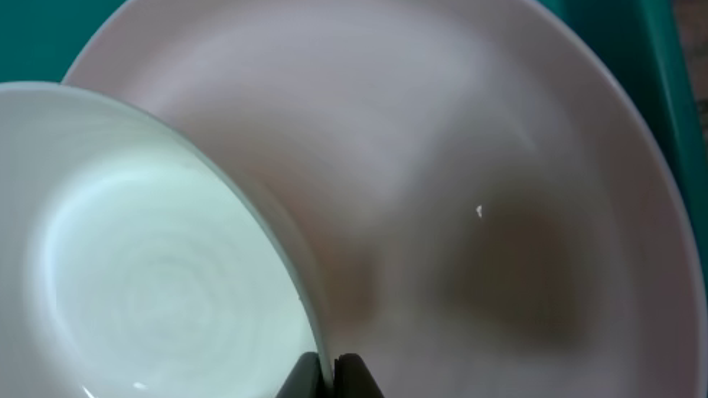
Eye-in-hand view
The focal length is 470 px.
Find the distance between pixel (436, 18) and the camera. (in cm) 11
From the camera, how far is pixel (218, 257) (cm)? 13
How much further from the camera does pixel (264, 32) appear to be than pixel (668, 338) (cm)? 3
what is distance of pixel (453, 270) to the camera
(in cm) 12
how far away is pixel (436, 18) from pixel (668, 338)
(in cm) 9
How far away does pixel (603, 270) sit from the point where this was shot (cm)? 11
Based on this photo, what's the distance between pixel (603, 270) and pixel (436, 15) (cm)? 7
